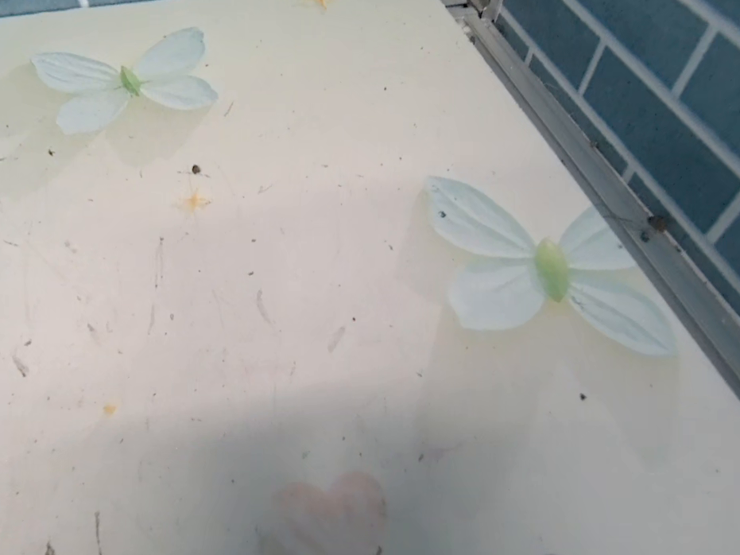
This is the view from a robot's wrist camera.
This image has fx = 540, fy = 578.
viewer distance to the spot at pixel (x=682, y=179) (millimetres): 339
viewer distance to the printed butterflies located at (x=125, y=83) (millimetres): 292
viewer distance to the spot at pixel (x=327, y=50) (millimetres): 333
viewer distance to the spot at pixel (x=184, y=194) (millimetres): 245
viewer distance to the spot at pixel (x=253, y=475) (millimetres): 175
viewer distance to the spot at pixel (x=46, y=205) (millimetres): 230
